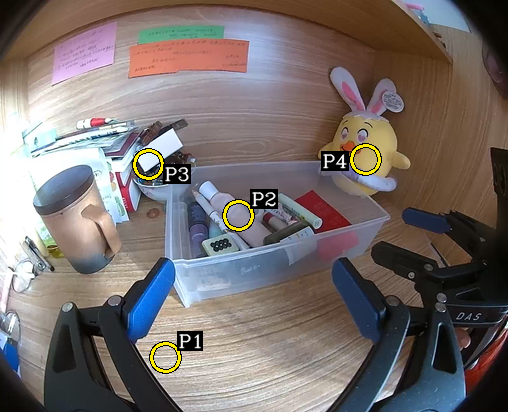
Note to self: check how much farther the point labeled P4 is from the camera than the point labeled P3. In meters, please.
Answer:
0.049
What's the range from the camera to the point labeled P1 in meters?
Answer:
0.124
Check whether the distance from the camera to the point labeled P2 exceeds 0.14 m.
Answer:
Yes.
